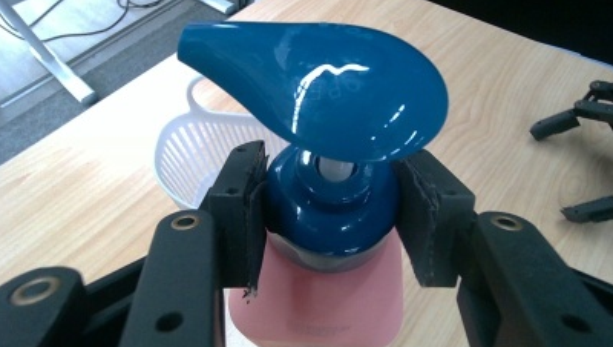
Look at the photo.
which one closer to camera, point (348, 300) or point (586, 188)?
Point (348, 300)
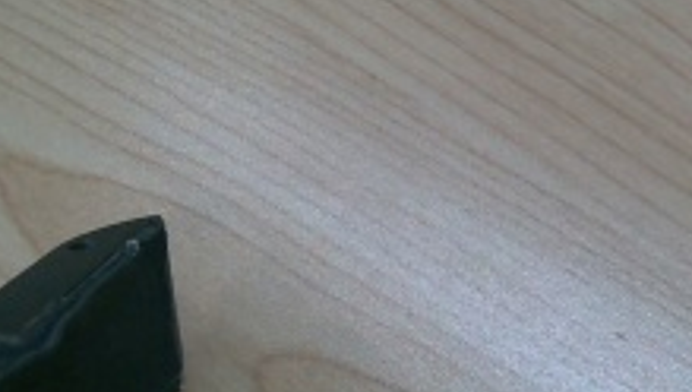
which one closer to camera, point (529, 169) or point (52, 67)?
Point (529, 169)
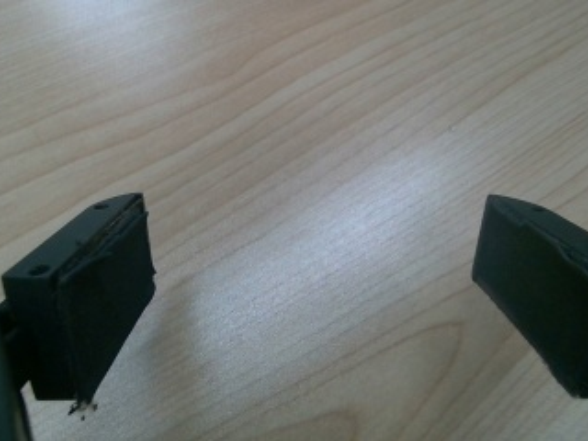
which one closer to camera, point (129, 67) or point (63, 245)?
Point (63, 245)
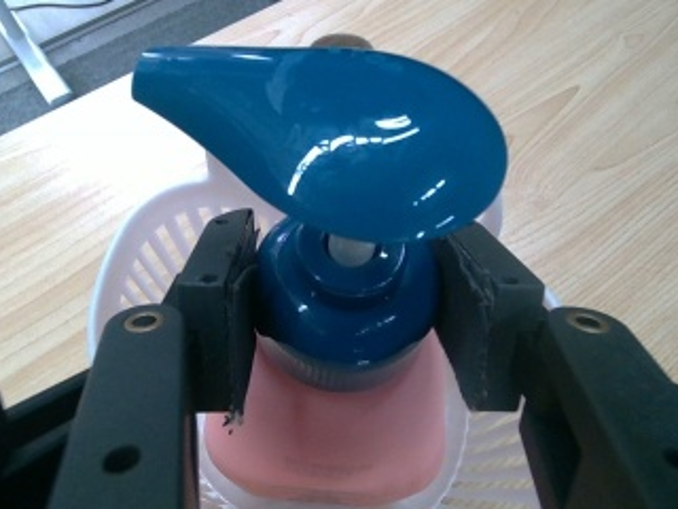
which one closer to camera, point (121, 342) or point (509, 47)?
Point (121, 342)
